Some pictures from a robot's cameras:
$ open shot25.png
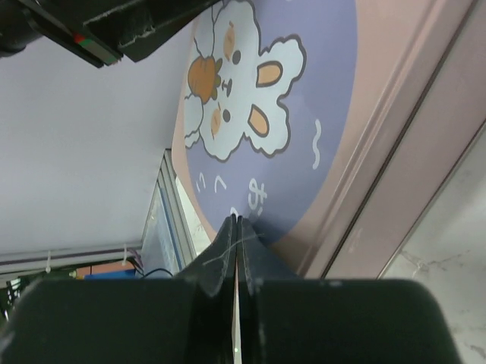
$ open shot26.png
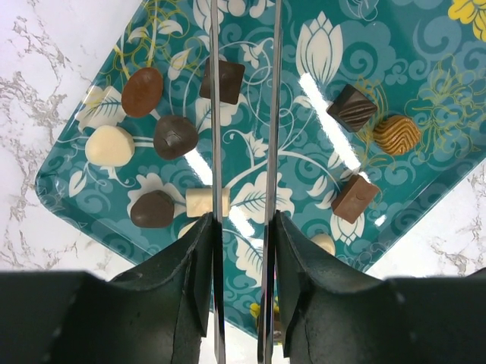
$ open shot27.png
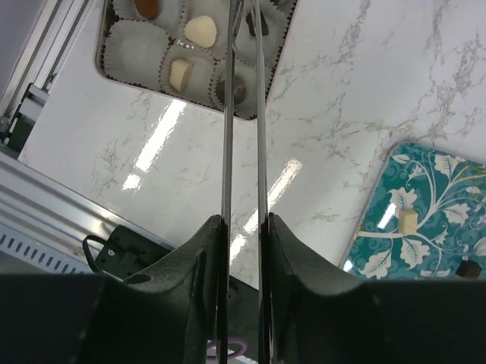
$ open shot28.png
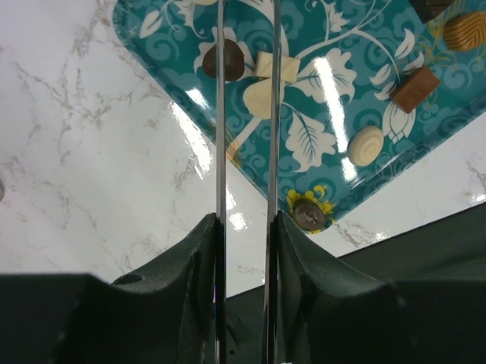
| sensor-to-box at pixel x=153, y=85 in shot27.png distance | 0.322m |
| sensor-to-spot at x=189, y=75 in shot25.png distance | 0.212m |
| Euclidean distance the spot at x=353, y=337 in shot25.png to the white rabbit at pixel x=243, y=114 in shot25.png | 0.131m |
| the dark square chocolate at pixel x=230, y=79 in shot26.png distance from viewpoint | 0.203m |
